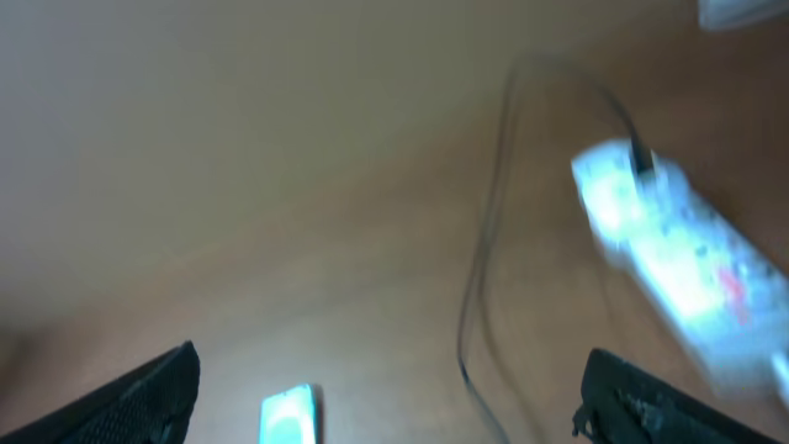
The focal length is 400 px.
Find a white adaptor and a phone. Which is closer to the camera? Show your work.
White adaptor: at (716, 287), depth ≈ 26.4 cm
Phone: at (289, 408), depth ≈ 39.9 cm
Depths: 26.4 < 39.9
Closer: white adaptor
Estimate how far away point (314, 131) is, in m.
0.562
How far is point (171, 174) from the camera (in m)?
0.594
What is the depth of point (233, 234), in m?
0.663
